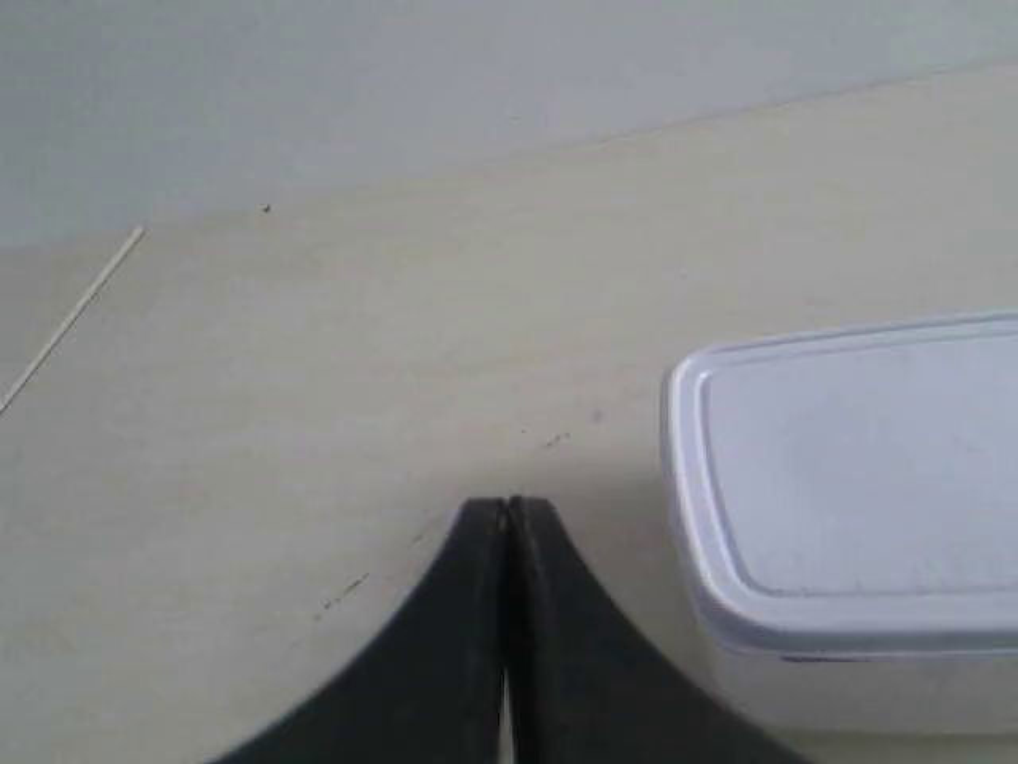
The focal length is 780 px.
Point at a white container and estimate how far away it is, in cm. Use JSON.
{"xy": [843, 462], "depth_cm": 25.1}
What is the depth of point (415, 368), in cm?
44.8
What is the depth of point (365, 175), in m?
0.671
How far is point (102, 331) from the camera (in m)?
0.559
